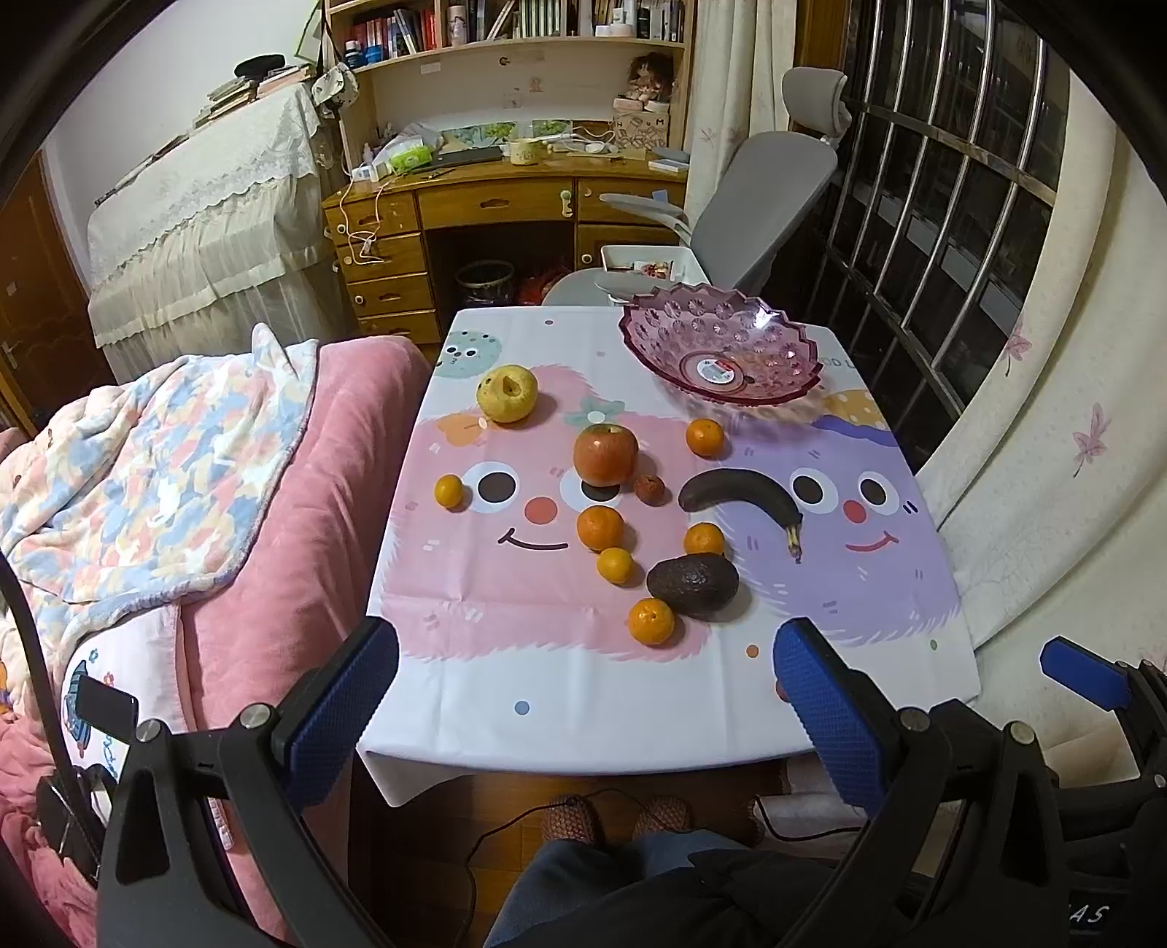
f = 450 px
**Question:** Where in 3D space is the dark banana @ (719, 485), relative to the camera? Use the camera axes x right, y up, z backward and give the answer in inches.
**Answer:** (5.7, 0.4, -18.0)

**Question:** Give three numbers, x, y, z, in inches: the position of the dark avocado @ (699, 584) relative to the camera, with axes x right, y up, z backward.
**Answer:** (3.9, -2.9, -14.2)

